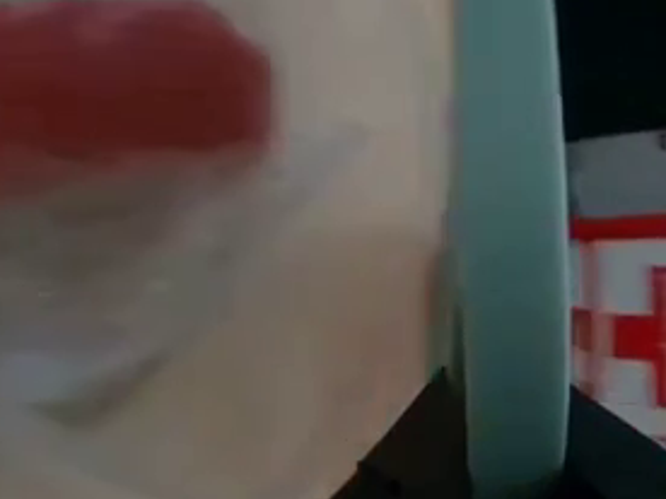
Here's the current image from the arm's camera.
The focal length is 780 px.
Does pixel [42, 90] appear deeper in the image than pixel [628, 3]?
nope
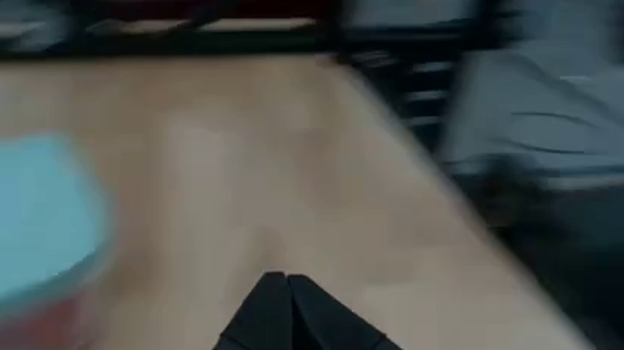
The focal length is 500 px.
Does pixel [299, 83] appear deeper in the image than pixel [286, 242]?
yep
